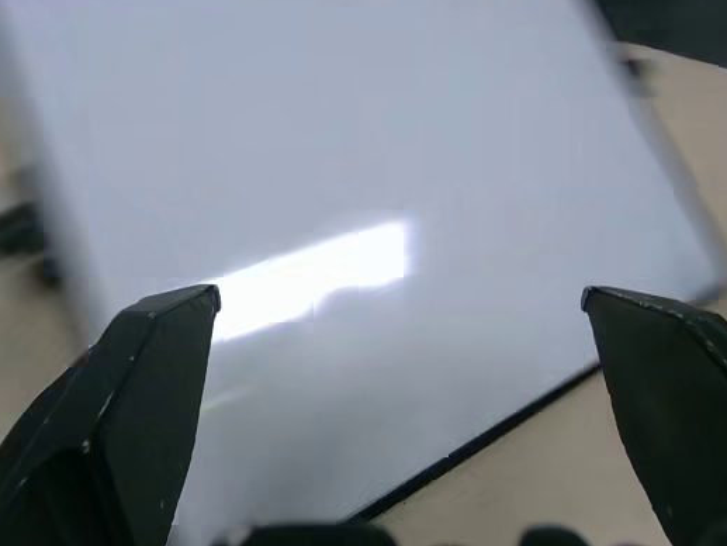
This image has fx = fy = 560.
What is the distance between the camera and the spot at <256, 259>?
(A) 17.7 cm
(B) 8.5 cm
(C) 37.0 cm
(D) 77.3 cm
A

Depth estimate for the spot at <13, 51>, please.
(A) 11.1 cm
(B) 16.6 cm
B

Farther one, the spot at <274, 535> or the spot at <414, 408>?
(A) the spot at <274, 535>
(B) the spot at <414, 408>
B

Is the camera more than 39 cm away from the spot at <153, 282>?
(A) No
(B) Yes
A

In this picture, how far from the camera is the spot at <317, 324>?
(A) 3.8 cm
(B) 10.7 cm
(C) 6.3 cm
(D) 17.9 cm
D

What's the depth of the spot at <594, 69> in this frame?
(A) 29.2 cm
(B) 14.4 cm
A

Now find how far the spot at <594, 69> is from the spot at <414, 408>.
(A) 6.9 cm
(B) 37.9 cm
(C) 21.5 cm
(D) 12.2 cm
C

